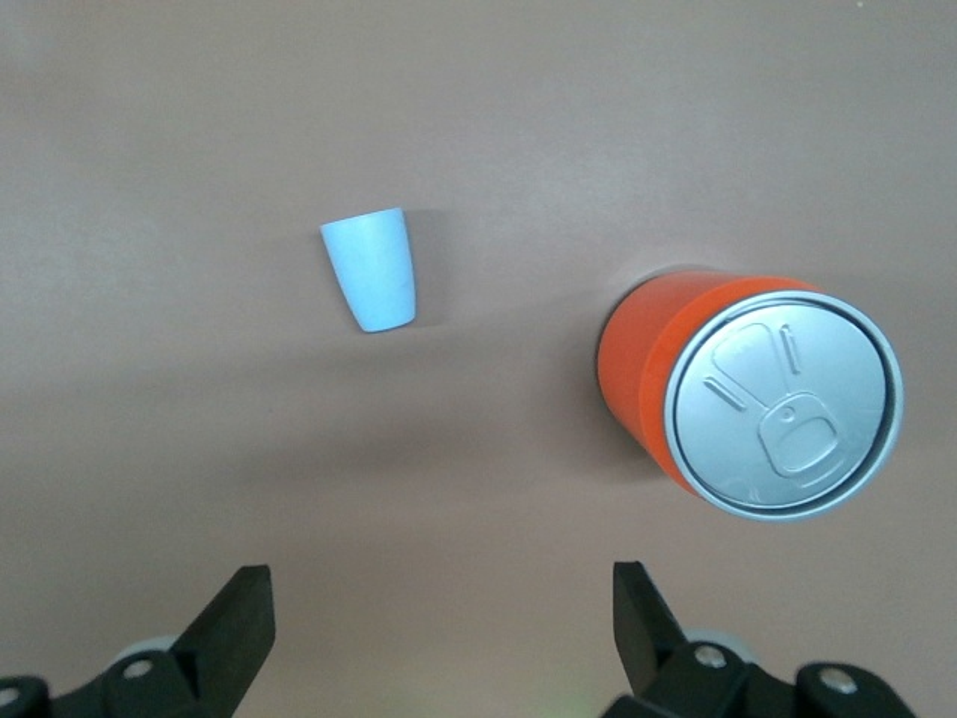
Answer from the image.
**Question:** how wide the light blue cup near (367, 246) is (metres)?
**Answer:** 0.071 metres.

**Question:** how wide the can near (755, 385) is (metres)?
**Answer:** 0.162 metres.

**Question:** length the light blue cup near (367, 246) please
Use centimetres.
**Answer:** 10.7 centimetres.

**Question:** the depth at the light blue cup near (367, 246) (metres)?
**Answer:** 0.519 metres.

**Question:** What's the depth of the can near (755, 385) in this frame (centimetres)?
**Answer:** 39.5 centimetres.

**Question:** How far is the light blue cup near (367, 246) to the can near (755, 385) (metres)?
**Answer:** 0.338 metres.

